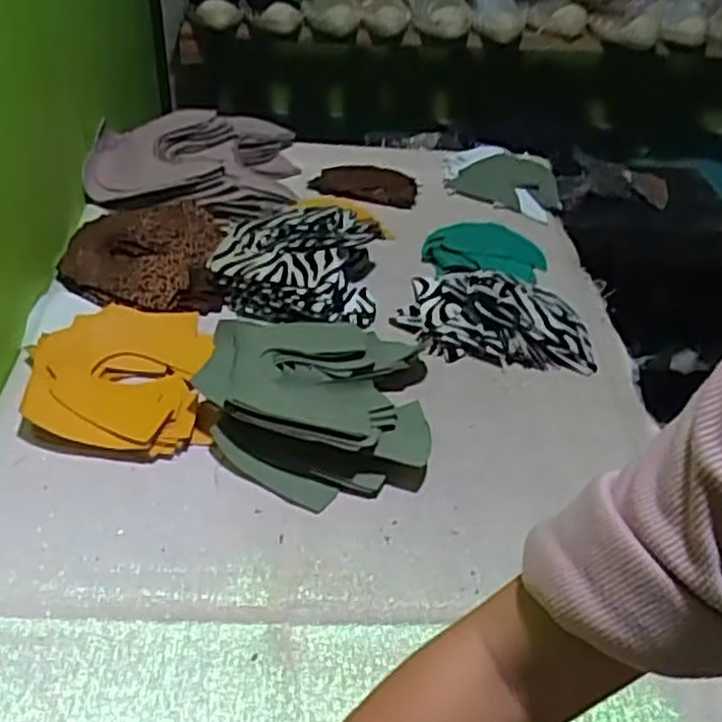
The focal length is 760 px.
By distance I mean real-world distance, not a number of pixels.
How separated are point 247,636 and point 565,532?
0.294 metres

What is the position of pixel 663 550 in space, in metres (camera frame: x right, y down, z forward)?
(0.116, 0.073, 0.294)

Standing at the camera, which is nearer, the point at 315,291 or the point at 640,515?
the point at 640,515

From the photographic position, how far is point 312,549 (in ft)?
1.959

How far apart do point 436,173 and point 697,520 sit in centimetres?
88.5

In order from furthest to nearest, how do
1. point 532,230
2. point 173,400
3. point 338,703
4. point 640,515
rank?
point 532,230, point 173,400, point 338,703, point 640,515

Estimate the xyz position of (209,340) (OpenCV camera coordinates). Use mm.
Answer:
(-153, -21, 767)

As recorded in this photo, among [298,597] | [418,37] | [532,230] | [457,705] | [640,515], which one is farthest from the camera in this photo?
[418,37]

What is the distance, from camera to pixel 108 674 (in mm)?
501

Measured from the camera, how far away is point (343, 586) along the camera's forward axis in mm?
574

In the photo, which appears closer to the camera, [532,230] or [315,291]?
[315,291]

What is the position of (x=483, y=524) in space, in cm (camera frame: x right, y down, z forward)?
(10.2, 13.6, 63.1)

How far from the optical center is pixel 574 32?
3.995 feet

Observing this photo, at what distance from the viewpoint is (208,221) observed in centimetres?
91.4

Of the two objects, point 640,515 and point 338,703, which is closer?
point 640,515

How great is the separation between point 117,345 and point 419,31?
792 mm

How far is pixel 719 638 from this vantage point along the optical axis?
297 millimetres

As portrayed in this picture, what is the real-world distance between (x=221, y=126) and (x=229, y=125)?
1.5 centimetres

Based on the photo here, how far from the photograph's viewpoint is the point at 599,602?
30.3 centimetres

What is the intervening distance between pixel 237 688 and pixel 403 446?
23.9cm

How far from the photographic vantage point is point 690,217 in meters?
1.347

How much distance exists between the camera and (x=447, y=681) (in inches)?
13.55

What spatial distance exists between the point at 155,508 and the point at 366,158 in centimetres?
68.8
